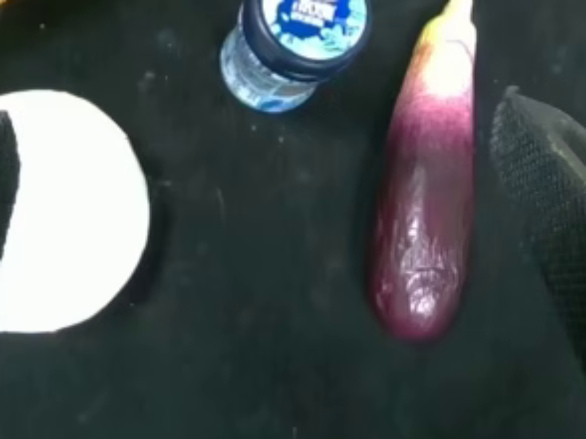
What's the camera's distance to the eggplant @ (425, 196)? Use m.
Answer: I'd say 0.27 m.
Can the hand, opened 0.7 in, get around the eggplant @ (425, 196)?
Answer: no
